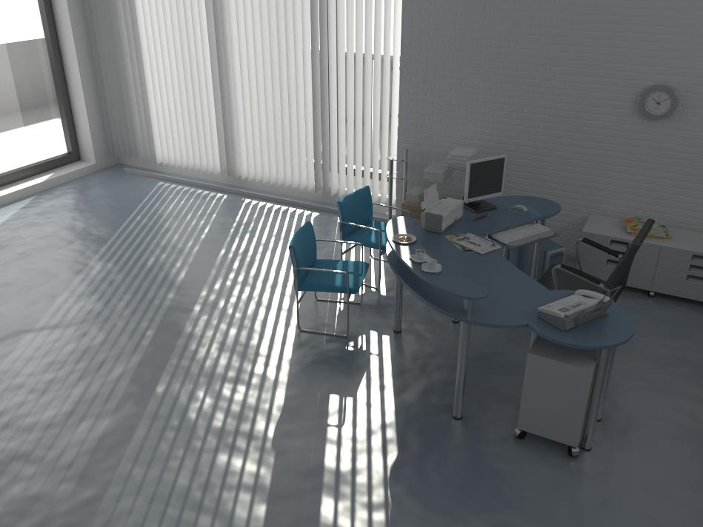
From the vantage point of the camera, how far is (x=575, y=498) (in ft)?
11.5

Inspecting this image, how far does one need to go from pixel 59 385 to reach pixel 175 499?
4.68ft

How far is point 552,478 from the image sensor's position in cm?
363

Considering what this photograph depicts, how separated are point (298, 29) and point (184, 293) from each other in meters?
2.99

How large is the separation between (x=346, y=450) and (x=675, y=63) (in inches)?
154

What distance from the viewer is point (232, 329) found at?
5035 mm

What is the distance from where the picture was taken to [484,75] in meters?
5.87

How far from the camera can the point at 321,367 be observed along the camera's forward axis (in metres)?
4.58

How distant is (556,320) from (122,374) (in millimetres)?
2882

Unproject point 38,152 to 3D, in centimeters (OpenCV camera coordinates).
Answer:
(-385, -137, 807)

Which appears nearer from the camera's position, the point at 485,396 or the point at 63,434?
the point at 63,434

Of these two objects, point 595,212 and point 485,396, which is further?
point 595,212

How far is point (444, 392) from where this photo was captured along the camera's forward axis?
14.2 ft

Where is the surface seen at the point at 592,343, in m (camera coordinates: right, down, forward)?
(1.27, 0.42, 3.48)

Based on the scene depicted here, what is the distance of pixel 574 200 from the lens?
5.94m

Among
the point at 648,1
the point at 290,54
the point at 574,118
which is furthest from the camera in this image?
the point at 290,54

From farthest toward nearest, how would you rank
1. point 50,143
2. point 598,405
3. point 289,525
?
point 50,143
point 598,405
point 289,525

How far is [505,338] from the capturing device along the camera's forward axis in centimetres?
491

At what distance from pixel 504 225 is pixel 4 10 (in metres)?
6.11

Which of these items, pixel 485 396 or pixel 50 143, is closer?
pixel 485 396

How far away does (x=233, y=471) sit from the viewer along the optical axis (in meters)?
3.68

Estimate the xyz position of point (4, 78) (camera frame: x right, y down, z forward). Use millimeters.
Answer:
(-3957, -2114, 7476)

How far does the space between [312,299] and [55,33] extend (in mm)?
5044
